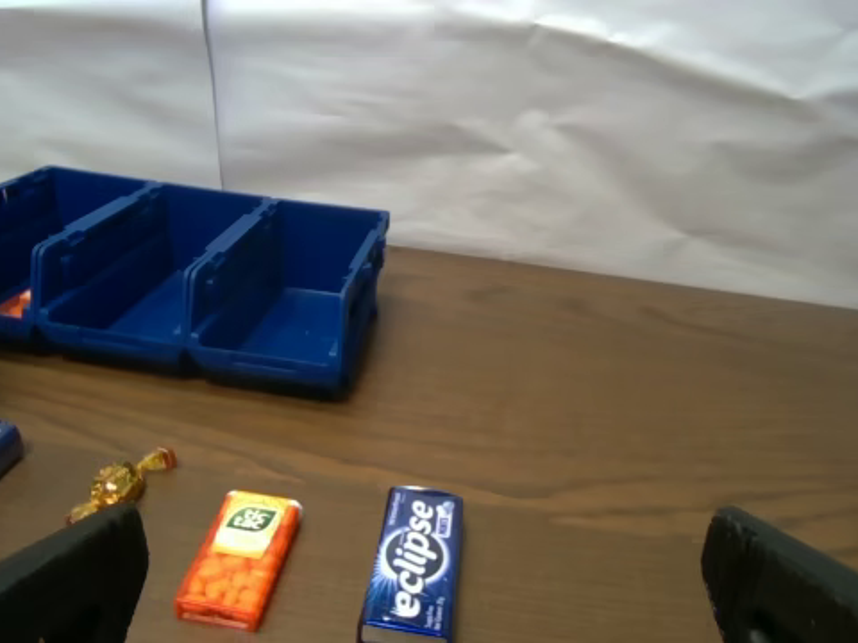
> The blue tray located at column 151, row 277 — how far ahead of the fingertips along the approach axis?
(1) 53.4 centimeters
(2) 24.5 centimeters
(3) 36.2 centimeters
(3) 36.2 centimeters
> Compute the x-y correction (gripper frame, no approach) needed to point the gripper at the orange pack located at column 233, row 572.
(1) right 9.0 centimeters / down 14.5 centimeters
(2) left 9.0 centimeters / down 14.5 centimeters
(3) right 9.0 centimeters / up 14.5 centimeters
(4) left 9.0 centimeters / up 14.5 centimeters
(2) left 9.0 centimeters / down 14.5 centimeters
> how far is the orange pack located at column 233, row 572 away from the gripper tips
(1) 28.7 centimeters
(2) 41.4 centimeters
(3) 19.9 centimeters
(3) 19.9 centimeters
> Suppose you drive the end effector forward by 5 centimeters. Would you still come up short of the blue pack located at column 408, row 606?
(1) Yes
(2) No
(1) Yes
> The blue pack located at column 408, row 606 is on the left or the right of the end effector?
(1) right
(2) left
(2) left
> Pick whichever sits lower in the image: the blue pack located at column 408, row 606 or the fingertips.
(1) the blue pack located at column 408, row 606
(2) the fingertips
(1) the blue pack located at column 408, row 606
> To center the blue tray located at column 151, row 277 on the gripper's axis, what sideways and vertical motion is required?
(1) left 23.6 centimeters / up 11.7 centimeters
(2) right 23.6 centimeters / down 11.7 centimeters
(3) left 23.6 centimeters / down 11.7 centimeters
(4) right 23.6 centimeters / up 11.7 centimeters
(3) left 23.6 centimeters / down 11.7 centimeters
